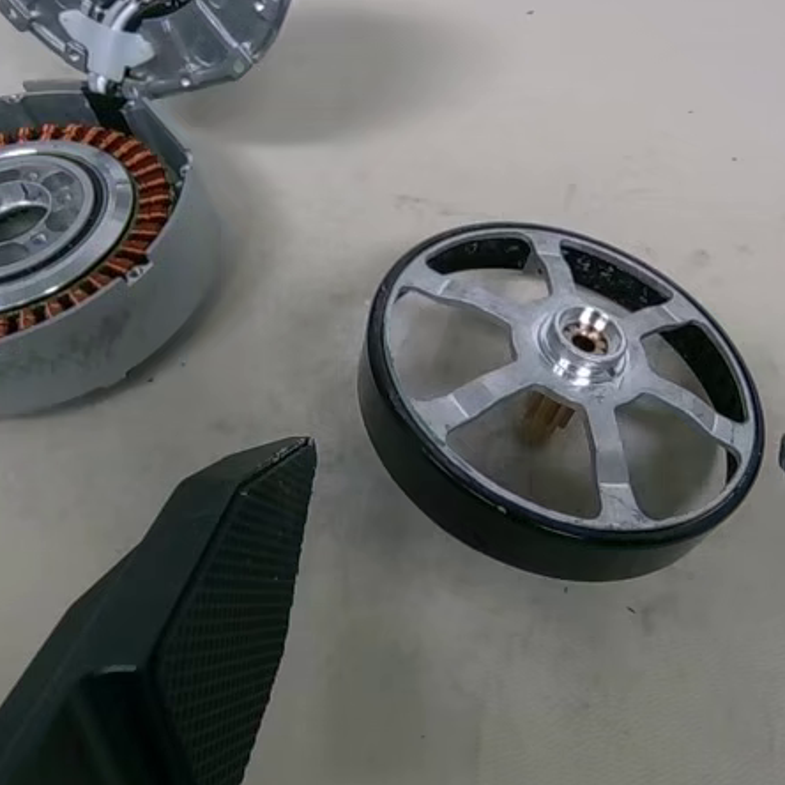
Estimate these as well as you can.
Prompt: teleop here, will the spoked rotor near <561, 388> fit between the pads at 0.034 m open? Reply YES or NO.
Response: NO

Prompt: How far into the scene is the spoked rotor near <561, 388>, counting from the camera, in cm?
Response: 13.0

